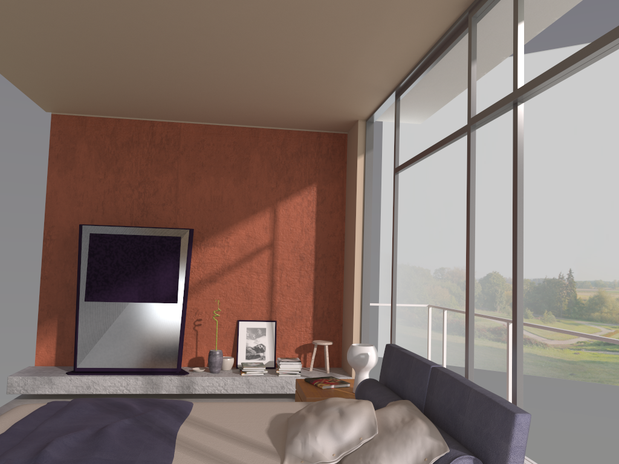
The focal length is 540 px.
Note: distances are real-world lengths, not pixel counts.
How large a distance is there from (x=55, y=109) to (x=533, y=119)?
1941cm

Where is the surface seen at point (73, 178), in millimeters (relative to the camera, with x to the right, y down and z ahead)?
(-2718, -616, 6173)

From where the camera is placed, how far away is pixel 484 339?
70.7 feet

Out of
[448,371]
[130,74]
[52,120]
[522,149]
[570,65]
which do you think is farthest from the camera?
[52,120]

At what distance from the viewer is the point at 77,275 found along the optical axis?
20.1ft

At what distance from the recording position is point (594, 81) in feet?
66.2

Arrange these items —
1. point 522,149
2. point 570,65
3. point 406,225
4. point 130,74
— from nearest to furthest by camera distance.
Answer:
point 570,65, point 522,149, point 130,74, point 406,225

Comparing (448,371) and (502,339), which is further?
(502,339)

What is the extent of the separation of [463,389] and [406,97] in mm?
3556

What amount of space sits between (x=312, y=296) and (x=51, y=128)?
142 inches

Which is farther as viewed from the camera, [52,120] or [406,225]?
[406,225]

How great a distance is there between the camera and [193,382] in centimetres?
566

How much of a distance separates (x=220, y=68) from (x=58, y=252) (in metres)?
3.03

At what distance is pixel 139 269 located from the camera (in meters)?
5.81

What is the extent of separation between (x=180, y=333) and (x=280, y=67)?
300 cm

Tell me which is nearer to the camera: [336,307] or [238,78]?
[238,78]

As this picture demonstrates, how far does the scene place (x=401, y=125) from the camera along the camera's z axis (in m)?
24.1

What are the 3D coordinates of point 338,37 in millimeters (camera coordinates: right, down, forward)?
(217, -1441, 3963)

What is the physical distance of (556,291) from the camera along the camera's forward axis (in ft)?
66.7

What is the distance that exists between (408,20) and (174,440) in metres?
3.00

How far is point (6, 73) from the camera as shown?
4942 mm

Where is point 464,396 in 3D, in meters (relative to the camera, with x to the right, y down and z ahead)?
(0.68, 0.72, 2.35)

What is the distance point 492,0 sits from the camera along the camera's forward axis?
3.22m
